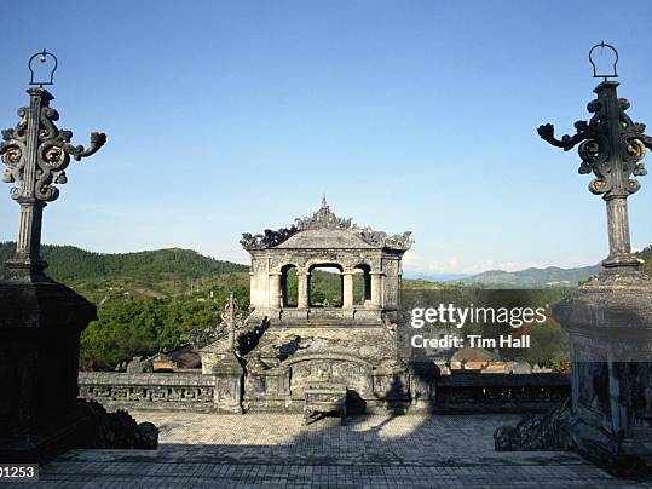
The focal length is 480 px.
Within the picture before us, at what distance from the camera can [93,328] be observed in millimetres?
24730

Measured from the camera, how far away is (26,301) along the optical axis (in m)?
4.62

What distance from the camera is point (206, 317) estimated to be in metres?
32.3

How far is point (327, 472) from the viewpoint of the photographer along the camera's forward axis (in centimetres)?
446

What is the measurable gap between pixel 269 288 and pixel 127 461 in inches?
803

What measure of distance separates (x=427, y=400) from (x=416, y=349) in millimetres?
10785

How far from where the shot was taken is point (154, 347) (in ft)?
85.1

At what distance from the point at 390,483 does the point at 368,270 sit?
72.9ft

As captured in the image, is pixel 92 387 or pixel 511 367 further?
pixel 511 367

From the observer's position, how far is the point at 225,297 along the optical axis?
50.0 m

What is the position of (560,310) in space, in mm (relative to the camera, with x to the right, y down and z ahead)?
(2577, 726, 5270)

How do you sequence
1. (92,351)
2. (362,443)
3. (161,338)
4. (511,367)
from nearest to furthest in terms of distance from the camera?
(362,443), (511,367), (92,351), (161,338)

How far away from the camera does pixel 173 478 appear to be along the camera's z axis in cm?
434

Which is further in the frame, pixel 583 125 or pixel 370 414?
pixel 370 414

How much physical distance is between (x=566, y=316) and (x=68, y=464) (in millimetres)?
5222

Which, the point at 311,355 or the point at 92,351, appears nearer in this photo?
the point at 311,355

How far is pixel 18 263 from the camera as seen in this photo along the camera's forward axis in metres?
5.05

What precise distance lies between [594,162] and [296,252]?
20623 millimetres

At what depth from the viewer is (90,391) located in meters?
12.5

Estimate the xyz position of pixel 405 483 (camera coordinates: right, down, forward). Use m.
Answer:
(0.70, 2.10, 4.24)

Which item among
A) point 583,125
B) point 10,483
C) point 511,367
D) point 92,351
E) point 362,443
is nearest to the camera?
point 10,483

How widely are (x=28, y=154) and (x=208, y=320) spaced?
28076 mm

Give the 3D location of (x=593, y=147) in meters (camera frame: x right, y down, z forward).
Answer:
(2.93, -1.06, 5.25)
